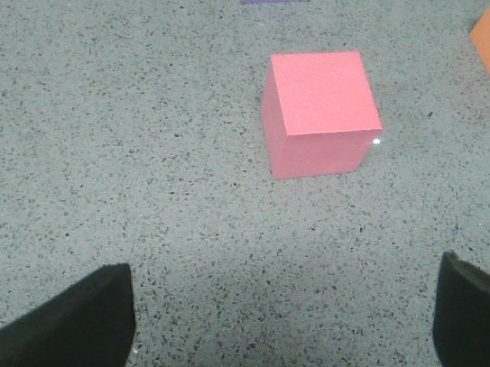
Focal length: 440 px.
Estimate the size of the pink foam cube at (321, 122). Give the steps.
Physical span: about 7.9 cm
Opposite edges: (314, 53), (327, 173)
Span in pixels = sqrt((327 - 314)^2 + (173 - 53)^2) = 121 px
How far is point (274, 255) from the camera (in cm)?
28.0
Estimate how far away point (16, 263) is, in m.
0.26
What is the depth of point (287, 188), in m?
0.30
